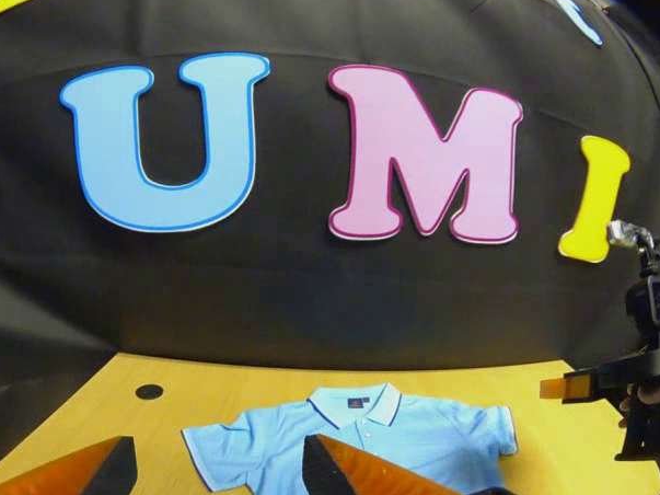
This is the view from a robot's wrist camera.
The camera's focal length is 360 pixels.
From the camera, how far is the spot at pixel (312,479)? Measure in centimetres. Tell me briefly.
From the lens, the spot at pixel (312,479) is about 12.2 cm away.
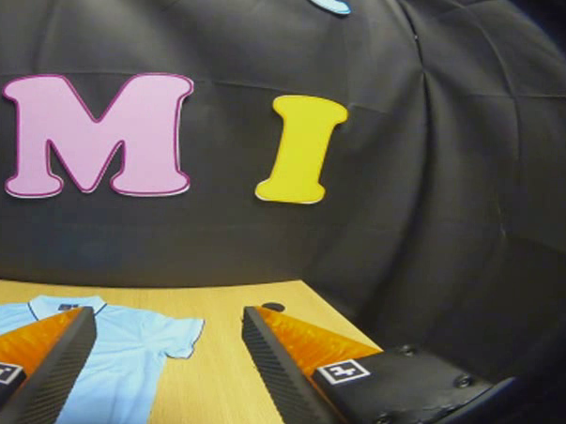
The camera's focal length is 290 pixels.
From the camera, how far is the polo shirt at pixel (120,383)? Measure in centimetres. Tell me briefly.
From the lens, the polo shirt at pixel (120,383) is about 31.9 cm away.
